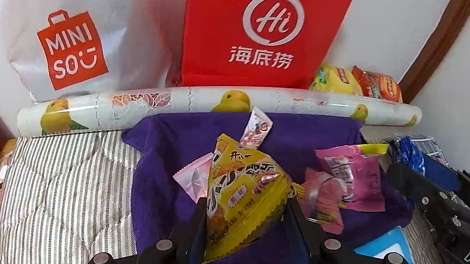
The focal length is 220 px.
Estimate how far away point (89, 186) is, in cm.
20.8
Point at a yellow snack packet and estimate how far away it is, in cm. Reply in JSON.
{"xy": [240, 192], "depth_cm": 10.1}
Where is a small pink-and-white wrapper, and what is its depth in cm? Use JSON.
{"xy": [256, 129], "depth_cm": 27.9}
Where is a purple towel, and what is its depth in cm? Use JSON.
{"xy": [187, 146], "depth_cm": 26.9}
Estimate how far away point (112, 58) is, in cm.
20.7
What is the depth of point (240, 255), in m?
0.198
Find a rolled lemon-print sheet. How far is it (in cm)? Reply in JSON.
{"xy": [194, 104], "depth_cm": 26.4}
